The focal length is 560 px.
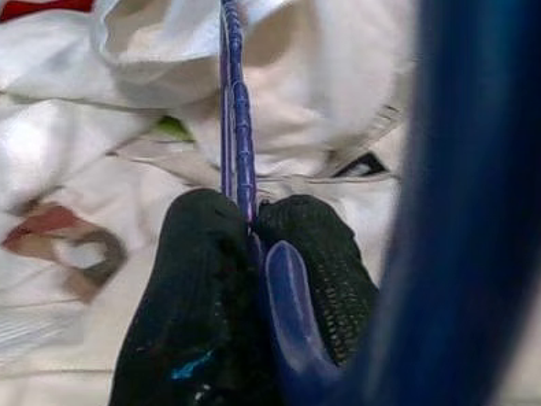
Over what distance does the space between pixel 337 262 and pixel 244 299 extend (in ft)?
0.042

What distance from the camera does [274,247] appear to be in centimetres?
7.3

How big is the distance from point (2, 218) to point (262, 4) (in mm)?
168

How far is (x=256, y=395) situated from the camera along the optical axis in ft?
0.202

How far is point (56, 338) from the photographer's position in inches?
9.93

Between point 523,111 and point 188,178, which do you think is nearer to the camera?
point 523,111

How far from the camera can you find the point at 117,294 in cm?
26.7

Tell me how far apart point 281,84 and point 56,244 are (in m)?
0.142

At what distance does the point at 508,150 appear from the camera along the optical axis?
0.058 meters

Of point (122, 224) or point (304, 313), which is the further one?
point (122, 224)

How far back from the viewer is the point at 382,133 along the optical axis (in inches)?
12.94

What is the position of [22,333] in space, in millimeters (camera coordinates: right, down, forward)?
(-117, 62, 253)

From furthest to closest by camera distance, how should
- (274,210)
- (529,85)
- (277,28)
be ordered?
(277,28)
(274,210)
(529,85)

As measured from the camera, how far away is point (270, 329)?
6.5cm

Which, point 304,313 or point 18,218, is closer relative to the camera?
point 304,313

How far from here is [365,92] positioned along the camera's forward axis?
0.305 meters

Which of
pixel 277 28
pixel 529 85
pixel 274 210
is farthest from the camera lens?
pixel 277 28

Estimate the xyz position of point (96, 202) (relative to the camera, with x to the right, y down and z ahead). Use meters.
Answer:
(-0.095, 0.000, 0.293)

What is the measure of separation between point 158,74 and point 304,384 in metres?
0.227

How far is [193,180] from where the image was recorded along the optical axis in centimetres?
31.1

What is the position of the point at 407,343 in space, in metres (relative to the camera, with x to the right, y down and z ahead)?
(0.015, 0.015, 0.063)

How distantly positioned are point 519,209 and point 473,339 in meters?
0.014

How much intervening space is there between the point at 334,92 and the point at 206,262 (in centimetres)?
23.9
